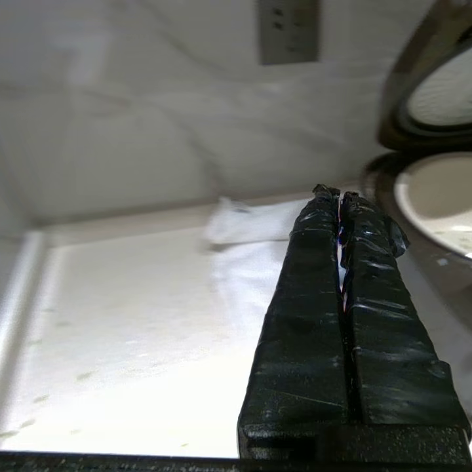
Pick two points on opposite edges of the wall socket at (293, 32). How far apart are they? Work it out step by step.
Physical size: about 8.4 cm
Edge pixels: (259, 32), (318, 32)
Size in pixels = 318 - 259 = 59 px
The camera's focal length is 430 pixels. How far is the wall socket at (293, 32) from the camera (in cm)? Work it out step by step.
Distance = focal length * physical size / size in pixels = 430 * 8.4 / 59 = 61.2 cm
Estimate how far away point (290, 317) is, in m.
0.085
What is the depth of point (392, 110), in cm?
45.9
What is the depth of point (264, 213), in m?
0.695
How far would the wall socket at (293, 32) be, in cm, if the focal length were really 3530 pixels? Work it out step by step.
Distance = focal length * physical size / size in pixels = 3530 * 8.4 / 59 = 502.6 cm
